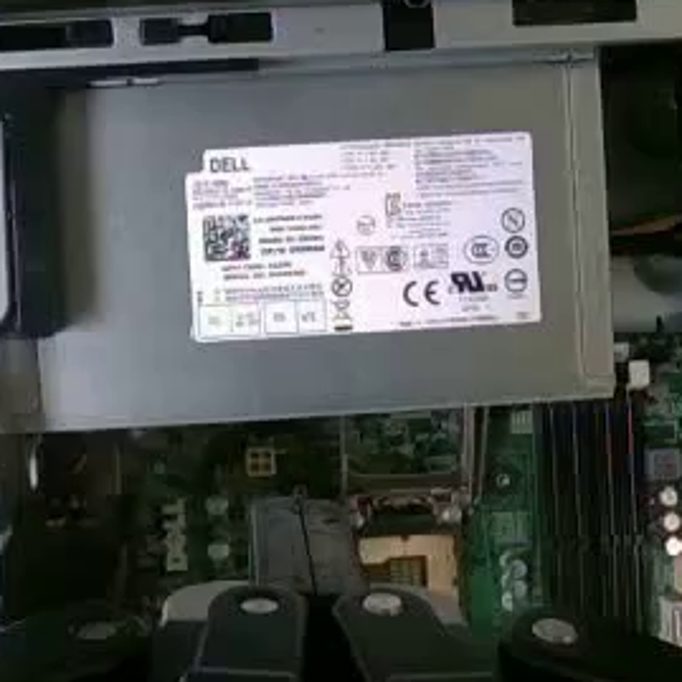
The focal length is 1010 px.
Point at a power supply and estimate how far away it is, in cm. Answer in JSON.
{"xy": [330, 239], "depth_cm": 22.3}
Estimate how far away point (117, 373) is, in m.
0.22
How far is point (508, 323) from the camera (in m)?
0.22
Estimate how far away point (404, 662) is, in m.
0.10
